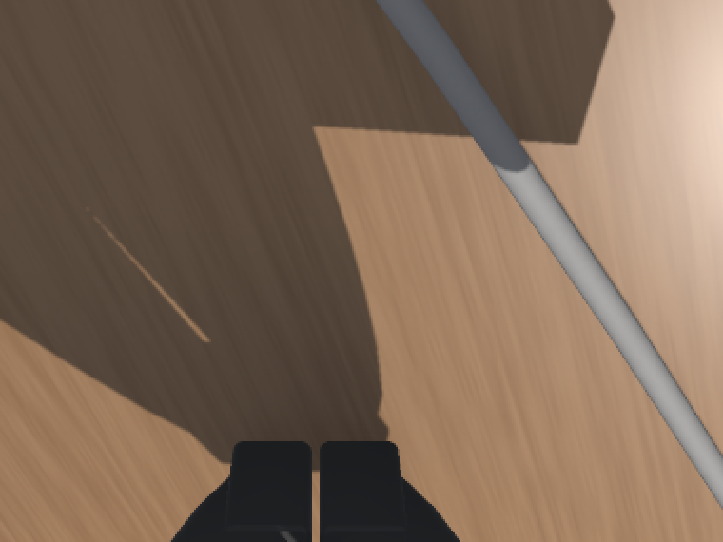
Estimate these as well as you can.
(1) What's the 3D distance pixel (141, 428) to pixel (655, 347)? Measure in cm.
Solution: 7.1 cm
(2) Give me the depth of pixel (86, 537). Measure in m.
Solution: 0.161 m
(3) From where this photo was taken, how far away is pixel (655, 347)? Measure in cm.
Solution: 13.4 cm
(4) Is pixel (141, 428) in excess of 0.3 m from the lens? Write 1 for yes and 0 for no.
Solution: 0
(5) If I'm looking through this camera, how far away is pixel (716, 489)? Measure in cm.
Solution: 14.3 cm
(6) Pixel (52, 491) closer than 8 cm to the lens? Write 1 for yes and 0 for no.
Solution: 0
